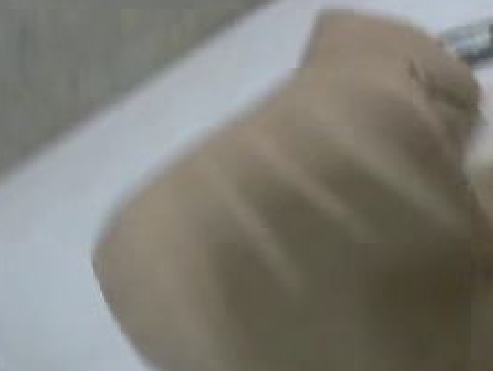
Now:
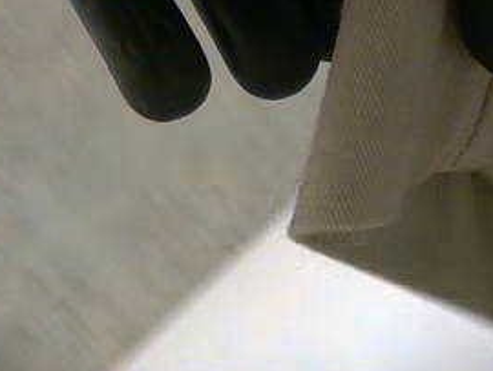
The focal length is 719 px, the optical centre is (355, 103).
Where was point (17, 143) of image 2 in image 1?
out of view
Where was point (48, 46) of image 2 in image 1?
out of view
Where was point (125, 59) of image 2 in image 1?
moved
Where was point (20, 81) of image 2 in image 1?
out of view
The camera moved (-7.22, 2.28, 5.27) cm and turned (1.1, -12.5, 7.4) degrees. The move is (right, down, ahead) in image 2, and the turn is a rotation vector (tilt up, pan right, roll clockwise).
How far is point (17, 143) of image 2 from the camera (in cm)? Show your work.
Same point in image 1: out of view, so can't triangulate
Depth by eye ≈ 61.6 cm
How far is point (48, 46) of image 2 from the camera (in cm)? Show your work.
Same point in image 1: out of view, so can't triangulate
Depth by eye ≈ 60.8 cm
